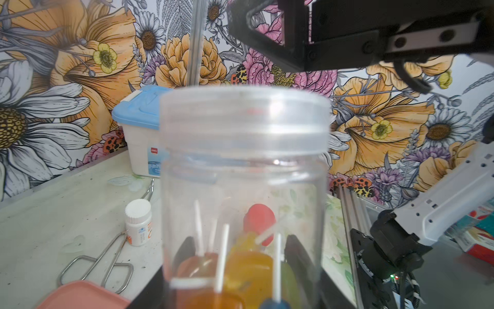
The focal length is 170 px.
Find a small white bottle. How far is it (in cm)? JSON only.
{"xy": [138, 222], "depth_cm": 32.0}
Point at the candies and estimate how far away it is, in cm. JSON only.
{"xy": [249, 264], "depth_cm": 7.1}
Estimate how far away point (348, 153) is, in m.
0.656
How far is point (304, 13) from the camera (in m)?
0.136
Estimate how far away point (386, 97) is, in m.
0.552
